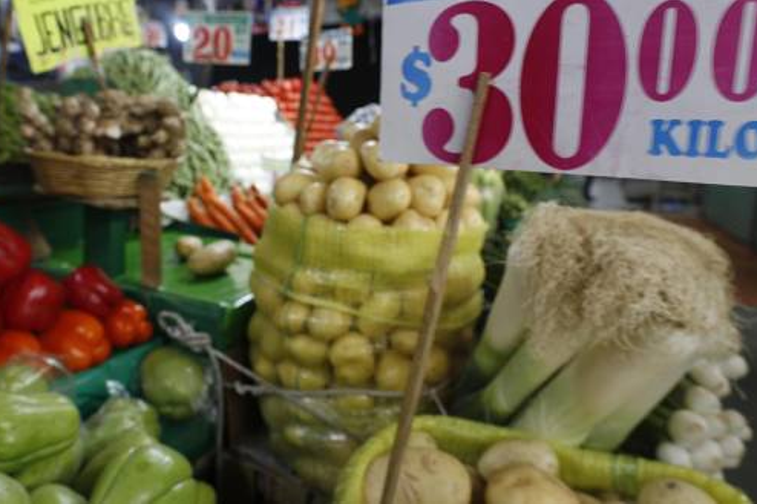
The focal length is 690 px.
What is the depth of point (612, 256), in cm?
75.3
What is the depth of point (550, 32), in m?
0.61
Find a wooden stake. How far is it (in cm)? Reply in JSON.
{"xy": [310, 65], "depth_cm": 115.6}
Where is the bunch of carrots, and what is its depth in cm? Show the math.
Pixel: (227, 215)
Edges: (189, 199), (265, 219)
Apparent size = √((265 - 189)² + (219 - 199)²) = 79 px
True size ≈ 18.8 cm
Depth = focal length × true size / apparent size = 690 × 18.8 / 79 = 164.2 cm
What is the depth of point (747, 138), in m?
0.55
